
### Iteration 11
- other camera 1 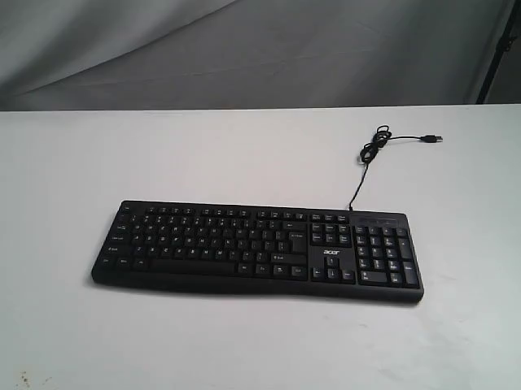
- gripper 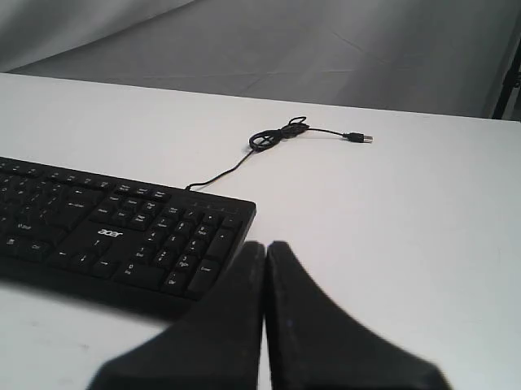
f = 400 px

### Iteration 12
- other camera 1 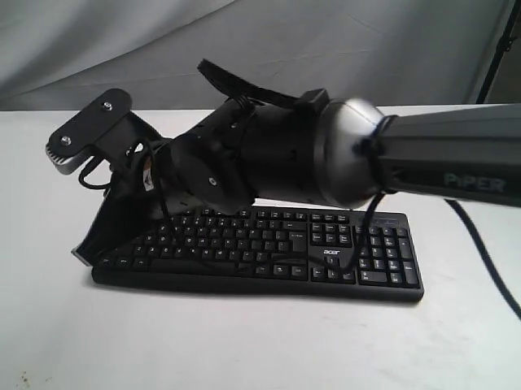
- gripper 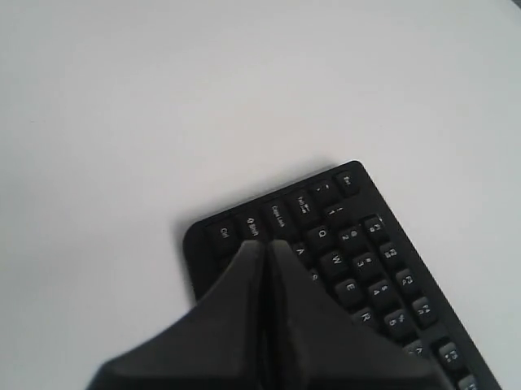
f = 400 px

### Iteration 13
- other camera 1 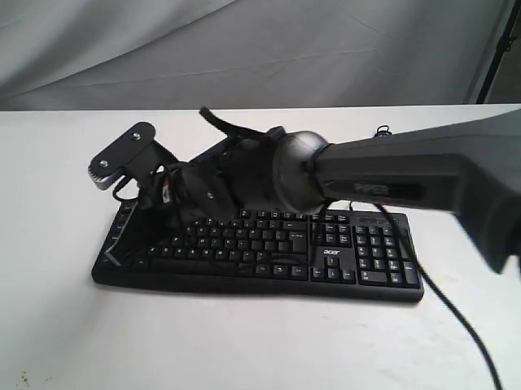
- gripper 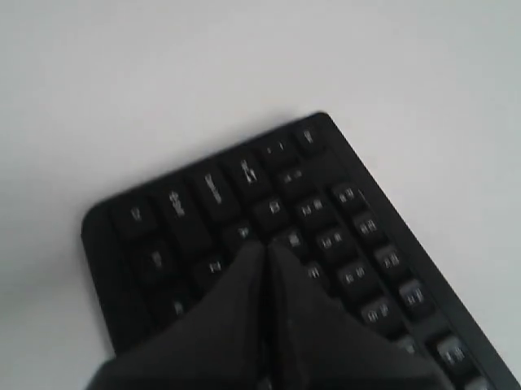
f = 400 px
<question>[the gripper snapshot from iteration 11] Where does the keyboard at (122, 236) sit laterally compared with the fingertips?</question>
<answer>left 120 mm</answer>
